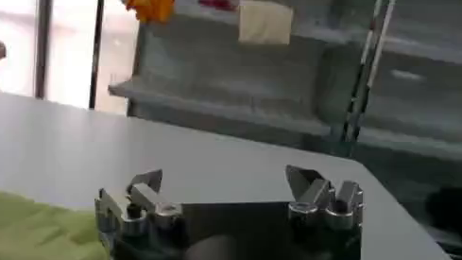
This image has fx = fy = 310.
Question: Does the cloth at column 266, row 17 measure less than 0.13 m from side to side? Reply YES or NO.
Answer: NO

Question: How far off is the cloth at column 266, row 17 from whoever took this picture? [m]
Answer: about 1.159 m

